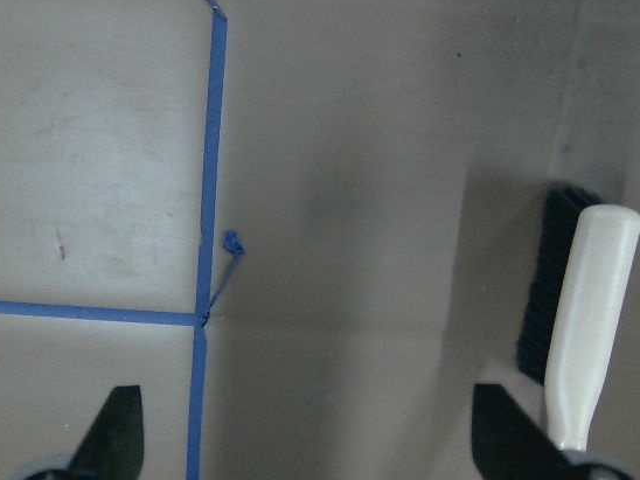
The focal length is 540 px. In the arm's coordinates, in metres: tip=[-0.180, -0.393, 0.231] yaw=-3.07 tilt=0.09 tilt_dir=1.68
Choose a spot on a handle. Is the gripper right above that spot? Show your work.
Handle: pixel (602, 251)
Spot straight below the gripper: (285, 217)
Error right in the image ≈ 0.202 m
Error up in the image ≈ -0.012 m
Image right, in the arm's axes = (cos(yaw), sin(yaw)) = (cos(-3.07), sin(-3.07)) = (-0.997, -0.072)
Image up, in the arm's axes = (-sin(yaw), cos(yaw)) = (0.072, -0.997)
Move = error right · image right + error up · image up = 0.202 · (-0.997, -0.072) + (-0.012) · (0.072, -0.997) = (-0.202, -0.003) m
Goal = tip + move = (-0.180, -0.393) + (-0.202, -0.003) = (-0.382, -0.396) m
Length of the move = √((-0.202)² + (-0.003)²) = 0.202 m
Lined up (within 0.02 m)? 0.202 ≥ 0.02, so no
